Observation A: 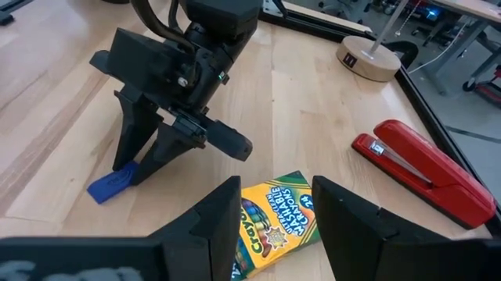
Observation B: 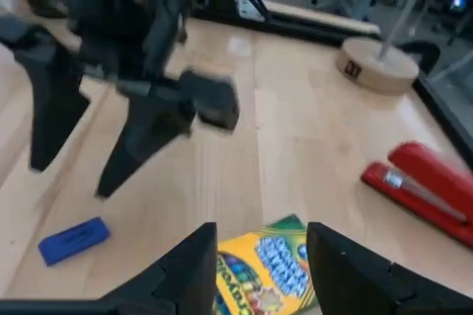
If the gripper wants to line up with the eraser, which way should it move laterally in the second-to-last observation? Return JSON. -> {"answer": "left"}
